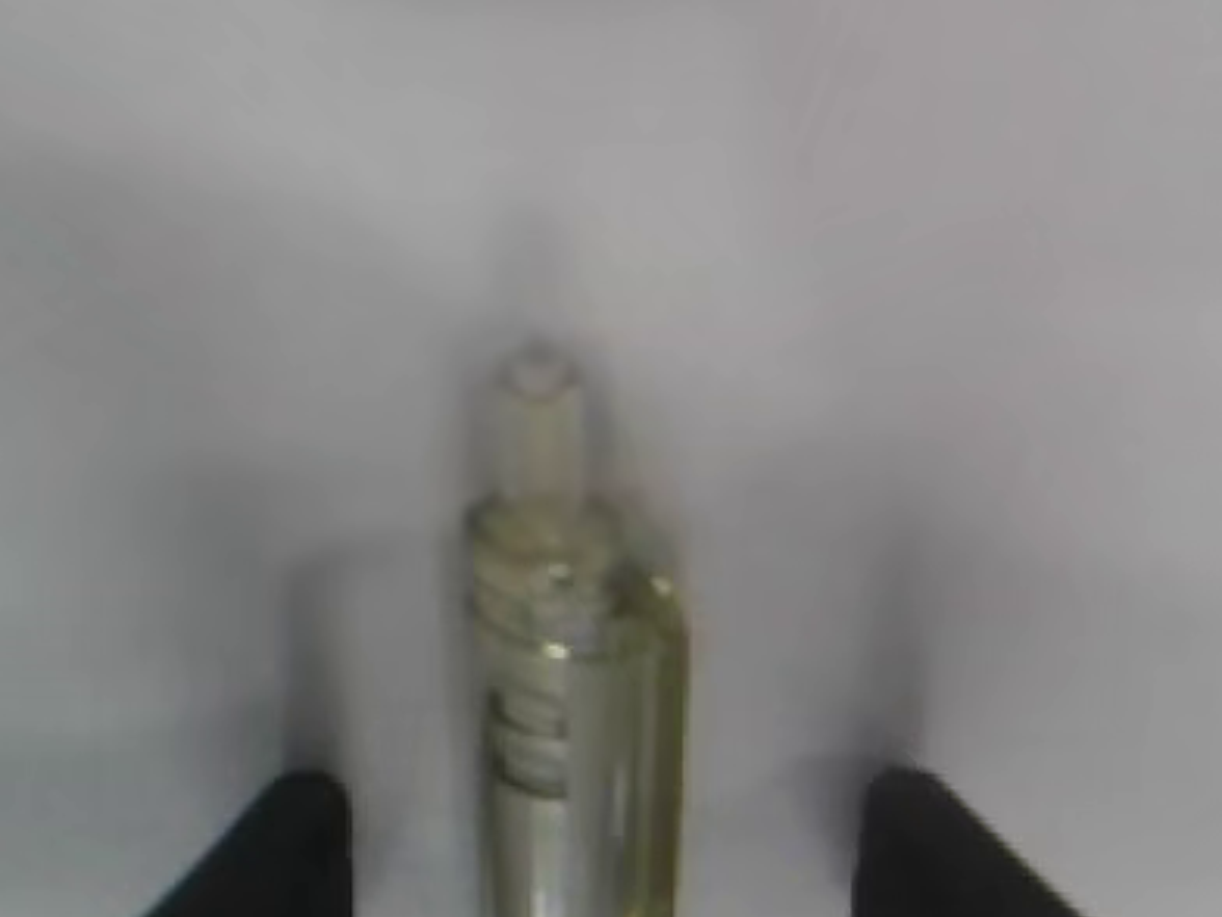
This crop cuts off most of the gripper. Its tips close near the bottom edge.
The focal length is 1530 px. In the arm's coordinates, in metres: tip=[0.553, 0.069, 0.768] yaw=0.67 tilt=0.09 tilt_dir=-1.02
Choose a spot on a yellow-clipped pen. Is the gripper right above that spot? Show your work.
Yellow-clipped pen: pixel (575, 722)
Going straight down, the gripper lands at: (603, 887)
Offset right in the image ≈ -0.002 m
Offset up in the image ≈ 0.020 m
Image right, in the arm's axes = (cos(yaw), sin(yaw)) = (cos(0.67), sin(0.67)) = (0.784, 0.621)
Image up, in the arm's axes = (-sin(yaw), cos(yaw)) = (-0.621, 0.784)
Move = offset right * image right + offset up * image up = -0.002 * (0.784, 0.621) + 0.020 * (-0.621, 0.784) = (-0.014, 0.014) m
New position = tip + move = (0.553, 0.069) + (-0.014, 0.014) = (0.539, 0.083) m
Length of the move = sqrt((-0.014)^2 + 0.014^2) = 0.01980 m
Lined up (within 0.02 m)? 0.01980 < 0.02, so yes
